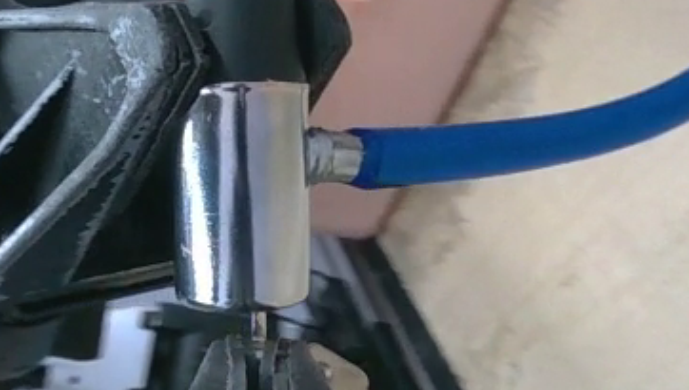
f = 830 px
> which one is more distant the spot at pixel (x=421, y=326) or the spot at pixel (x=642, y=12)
The spot at pixel (x=421, y=326).
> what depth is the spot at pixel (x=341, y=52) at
6.1 inches.
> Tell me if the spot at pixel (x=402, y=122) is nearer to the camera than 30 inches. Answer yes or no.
Yes.
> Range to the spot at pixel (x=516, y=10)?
20.6 inches.
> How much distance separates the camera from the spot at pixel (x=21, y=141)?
6.8 inches.
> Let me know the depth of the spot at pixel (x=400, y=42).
20.1 inches.
